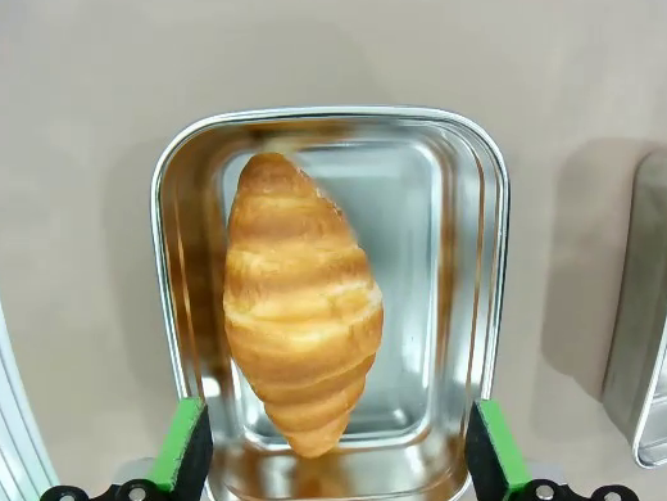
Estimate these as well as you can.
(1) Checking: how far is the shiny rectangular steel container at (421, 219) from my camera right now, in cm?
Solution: Approx. 21.4 centimetres
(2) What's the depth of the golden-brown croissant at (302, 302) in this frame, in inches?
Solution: Approx. 7.0 inches
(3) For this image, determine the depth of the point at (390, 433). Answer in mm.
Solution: Approx. 241 millimetres
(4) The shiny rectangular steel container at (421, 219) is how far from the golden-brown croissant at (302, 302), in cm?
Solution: Approx. 7.3 centimetres
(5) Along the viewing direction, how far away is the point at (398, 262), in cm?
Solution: Approx. 21.9 centimetres
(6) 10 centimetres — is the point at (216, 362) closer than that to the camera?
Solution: No
